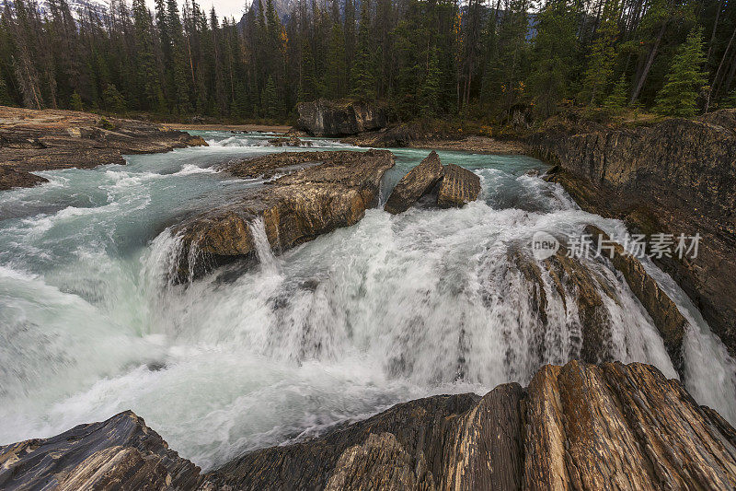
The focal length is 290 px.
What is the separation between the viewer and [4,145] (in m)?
16.2

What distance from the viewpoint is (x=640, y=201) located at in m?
8.29

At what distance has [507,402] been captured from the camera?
361cm

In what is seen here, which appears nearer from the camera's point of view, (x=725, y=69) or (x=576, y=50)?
(x=725, y=69)

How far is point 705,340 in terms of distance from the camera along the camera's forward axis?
5.60 meters

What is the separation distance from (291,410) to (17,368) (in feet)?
15.3

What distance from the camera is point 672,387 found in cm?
356

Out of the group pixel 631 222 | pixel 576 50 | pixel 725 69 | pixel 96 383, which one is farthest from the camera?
pixel 576 50

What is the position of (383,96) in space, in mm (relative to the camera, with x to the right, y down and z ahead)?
(2186, -21459, 41969)

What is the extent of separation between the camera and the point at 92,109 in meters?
45.7

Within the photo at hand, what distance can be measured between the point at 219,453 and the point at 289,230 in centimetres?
621

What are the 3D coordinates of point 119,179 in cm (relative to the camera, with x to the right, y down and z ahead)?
(-1228, -327, 1438)

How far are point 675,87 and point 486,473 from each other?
24966mm

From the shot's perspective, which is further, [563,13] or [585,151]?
[563,13]

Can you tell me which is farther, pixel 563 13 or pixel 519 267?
pixel 563 13

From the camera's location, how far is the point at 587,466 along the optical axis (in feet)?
8.64

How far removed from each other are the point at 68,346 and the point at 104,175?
1322 centimetres

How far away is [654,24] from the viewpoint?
71.2 feet

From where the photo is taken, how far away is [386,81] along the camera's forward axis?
42625 mm

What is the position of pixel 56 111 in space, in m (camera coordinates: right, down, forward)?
(-28.26, -12.11, 26.45)

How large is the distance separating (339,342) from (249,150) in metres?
19.6

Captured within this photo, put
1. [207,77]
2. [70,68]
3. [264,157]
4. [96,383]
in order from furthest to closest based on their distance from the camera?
[207,77], [70,68], [264,157], [96,383]

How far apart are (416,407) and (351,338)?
328cm
